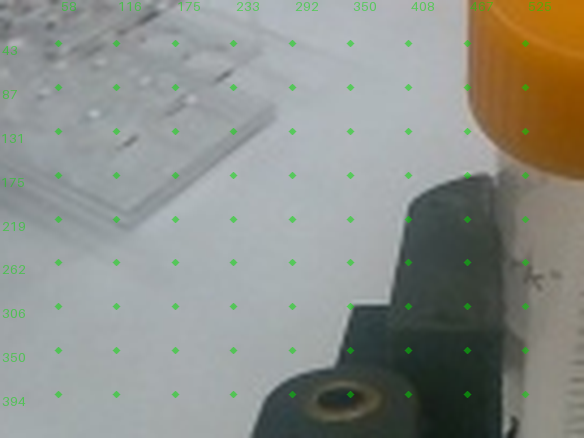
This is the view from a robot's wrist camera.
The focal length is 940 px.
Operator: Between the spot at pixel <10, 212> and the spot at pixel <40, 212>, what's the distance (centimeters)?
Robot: Estimated: 1.1 centimetres.
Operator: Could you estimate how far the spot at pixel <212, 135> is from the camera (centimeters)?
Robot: Close to 38.6 centimetres.
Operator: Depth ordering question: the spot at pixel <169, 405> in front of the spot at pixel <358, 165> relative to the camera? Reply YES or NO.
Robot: YES.
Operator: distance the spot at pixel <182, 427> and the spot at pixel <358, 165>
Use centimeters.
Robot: Roughly 12.8 centimetres in a straight line.
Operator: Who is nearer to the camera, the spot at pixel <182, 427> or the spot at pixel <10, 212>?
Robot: The spot at pixel <182, 427>.
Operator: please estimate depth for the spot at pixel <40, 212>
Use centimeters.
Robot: 37.2 centimetres.
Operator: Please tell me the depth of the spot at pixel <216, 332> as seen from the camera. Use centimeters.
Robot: The camera is 31.3 centimetres from the spot at pixel <216, 332>.
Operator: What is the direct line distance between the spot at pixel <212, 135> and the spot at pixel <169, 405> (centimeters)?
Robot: About 12.8 centimetres apart.
